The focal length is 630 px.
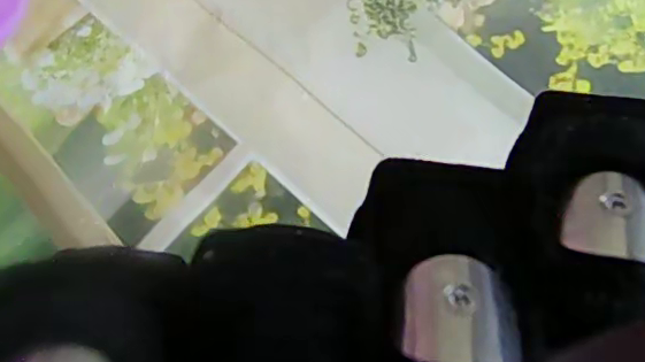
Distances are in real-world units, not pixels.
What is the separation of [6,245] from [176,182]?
0.298ft

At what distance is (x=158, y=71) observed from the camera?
372mm

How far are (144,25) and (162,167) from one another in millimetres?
85

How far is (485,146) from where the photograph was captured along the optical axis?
0.364 metres

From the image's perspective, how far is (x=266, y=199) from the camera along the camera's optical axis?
35.7 centimetres

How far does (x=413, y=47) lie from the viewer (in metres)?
0.365

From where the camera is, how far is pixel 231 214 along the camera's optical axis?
35.5cm

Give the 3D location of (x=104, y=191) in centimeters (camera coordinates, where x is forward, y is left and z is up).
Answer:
(35.9, 11.6, -0.4)

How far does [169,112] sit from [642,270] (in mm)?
312

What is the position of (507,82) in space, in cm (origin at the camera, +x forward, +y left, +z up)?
(36.5, -11.2, 6.0)

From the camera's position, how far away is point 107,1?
14.95 inches

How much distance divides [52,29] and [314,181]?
17.7 cm

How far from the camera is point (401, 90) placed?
0.363 m

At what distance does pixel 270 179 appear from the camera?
0.360 m

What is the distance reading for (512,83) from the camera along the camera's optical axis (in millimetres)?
365

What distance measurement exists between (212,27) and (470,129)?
16.4 centimetres

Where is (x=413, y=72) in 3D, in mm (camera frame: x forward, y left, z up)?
(364, -54, 64)

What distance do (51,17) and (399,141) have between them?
0.708 feet
